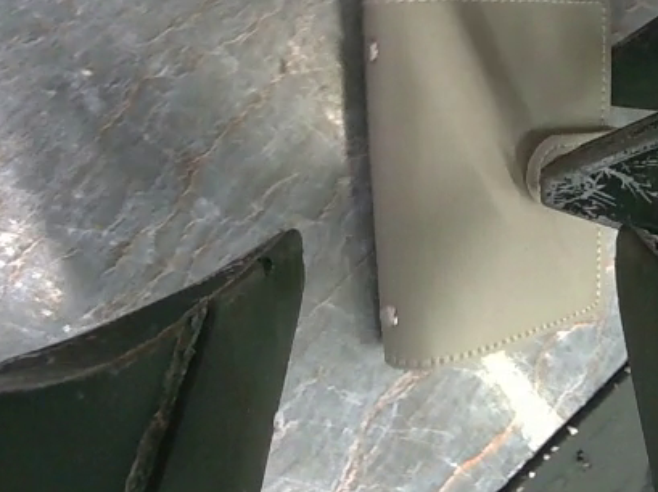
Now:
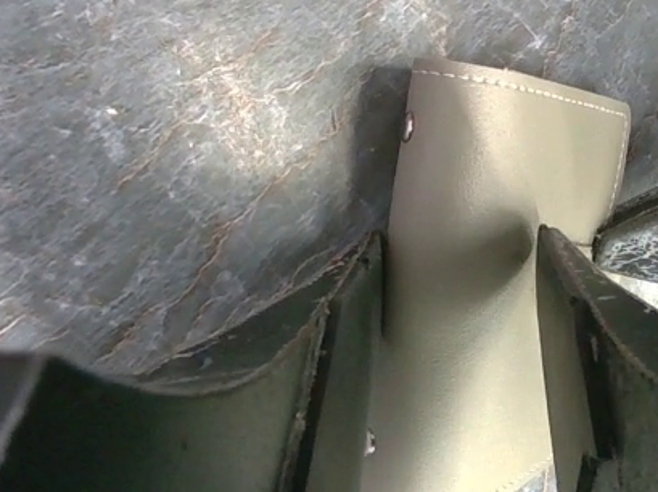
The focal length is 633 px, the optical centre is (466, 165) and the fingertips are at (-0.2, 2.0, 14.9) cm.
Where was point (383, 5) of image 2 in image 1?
out of view
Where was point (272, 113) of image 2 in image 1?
[224, 62]
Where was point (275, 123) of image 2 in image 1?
[228, 70]
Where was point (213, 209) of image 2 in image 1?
[183, 147]
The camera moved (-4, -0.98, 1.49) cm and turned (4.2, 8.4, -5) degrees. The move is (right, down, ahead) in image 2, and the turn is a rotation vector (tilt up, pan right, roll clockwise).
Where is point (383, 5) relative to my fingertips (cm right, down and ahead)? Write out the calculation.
In image 1: out of view, so can't triangulate
Depth by eye ≈ 14.8 cm
Right of the camera = (x − centre x) × depth / focal length = (383 − 466) × 14.8 / 633 = -1.9 cm
Down from the camera = (y − centre y) × depth / focal length = (5 − 165) × 14.8 / 633 = -3.7 cm
Offset = (right, down, depth) − fingertips = (-1.9, -3.7, 14.8) − (-0.2, 2.0, 14.9) = (-1.7, -5.7, -0.1) cm
Between the fingers? no
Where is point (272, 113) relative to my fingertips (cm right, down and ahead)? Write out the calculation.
In image 1: (224, 62)
Lens distortion: small
With the camera's turn undone = (224, 62) rotated by (-4.2, -8.4, 5) degrees = (123, 78)
Shift in x = 123 − 272 = -149 px
Pixels from centre = 123 − 466 = -343 px
Depth = (focal length × move right − pixels from centre × move ahead) / shift = (633 × (-4) − (-343) × 1.49) / (-149) = (-2532 − (-511.07)) / (-149) = -2020.93 / (-149) = 13.6 cm
Right of the camera = (x − centre x) × depth / focal length = (272 − 466) × 13.6 / 633 = -4.2 cm
Down from the camera = (y − centre y) × depth / focal length = (113 − 165) × 13.6 / 633 = -1.1 cm
Offset = (right, down, depth) − fingertips = (-4.2, -1.1, 13.6) − (-0.2, 2.0, 14.9) = (-4.0, -3.1, -1.3) cm
Between the fingers? no
